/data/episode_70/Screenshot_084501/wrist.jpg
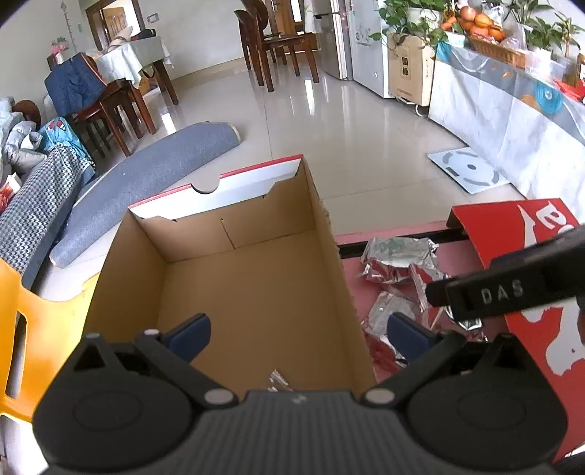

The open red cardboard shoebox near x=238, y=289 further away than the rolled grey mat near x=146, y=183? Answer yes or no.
no
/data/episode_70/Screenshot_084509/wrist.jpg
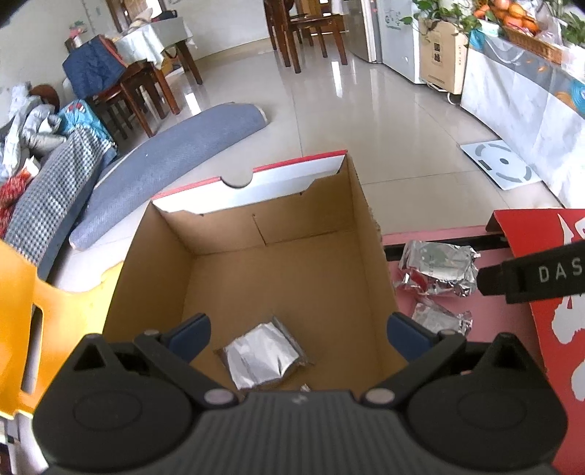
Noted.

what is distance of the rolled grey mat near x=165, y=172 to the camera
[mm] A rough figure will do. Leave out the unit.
957
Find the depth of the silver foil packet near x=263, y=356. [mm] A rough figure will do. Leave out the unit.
235
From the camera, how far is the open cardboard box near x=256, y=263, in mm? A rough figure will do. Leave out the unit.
342
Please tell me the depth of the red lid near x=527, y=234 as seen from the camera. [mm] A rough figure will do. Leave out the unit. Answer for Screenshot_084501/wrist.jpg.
254
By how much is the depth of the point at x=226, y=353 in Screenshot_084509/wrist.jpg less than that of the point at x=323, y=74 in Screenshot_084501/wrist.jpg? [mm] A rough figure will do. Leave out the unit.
1675
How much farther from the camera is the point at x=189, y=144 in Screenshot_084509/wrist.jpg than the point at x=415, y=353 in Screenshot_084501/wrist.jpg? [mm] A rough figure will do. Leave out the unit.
895
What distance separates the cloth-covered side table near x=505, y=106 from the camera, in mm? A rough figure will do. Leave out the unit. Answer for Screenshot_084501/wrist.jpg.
633
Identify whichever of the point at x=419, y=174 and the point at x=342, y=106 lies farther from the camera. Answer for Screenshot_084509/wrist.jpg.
point at x=342, y=106
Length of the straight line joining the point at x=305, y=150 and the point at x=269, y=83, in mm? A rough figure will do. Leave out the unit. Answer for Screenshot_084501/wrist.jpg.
1071
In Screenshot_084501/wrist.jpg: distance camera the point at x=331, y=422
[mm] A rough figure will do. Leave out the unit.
49
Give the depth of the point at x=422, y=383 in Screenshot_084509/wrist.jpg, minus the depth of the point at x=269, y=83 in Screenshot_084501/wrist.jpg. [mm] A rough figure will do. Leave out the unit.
-1638
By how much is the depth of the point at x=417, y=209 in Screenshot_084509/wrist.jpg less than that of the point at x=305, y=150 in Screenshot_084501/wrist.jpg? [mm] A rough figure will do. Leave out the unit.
361
